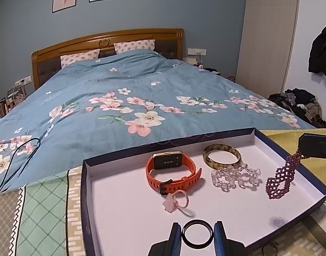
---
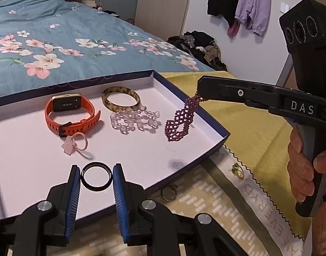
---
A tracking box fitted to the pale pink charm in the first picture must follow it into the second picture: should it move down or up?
Up.

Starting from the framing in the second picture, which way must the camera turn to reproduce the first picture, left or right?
Left.

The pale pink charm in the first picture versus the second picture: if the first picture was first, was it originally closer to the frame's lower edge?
Yes.

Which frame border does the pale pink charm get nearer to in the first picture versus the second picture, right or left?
Right.

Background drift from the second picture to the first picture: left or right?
Right.

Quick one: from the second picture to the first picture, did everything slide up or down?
Down.

